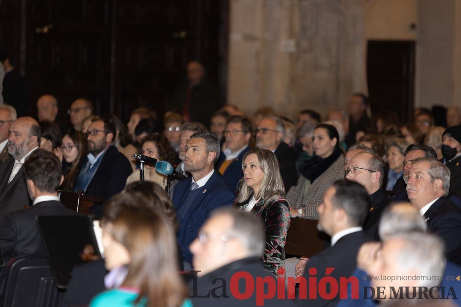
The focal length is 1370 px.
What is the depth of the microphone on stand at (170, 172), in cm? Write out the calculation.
Opposite edges: (155, 165), (185, 177)
Actual size ≈ 26.9 cm
Size in the image = √((185 − 155)² + (177 − 165)²) = 32 px
Distance = focal length × actual size / size in the image = 1370 × 26.9 / 32 = 1151.7 cm
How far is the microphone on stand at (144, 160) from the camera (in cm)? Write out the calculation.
Opposite edges: (131, 155), (155, 163)
Actual size ≈ 21.8 cm
Size in the image = √((155 − 131)² + (163 − 155)²) = 25 px
Distance = focal length × actual size / size in the image = 1370 × 21.8 / 25 = 1194.6 cm
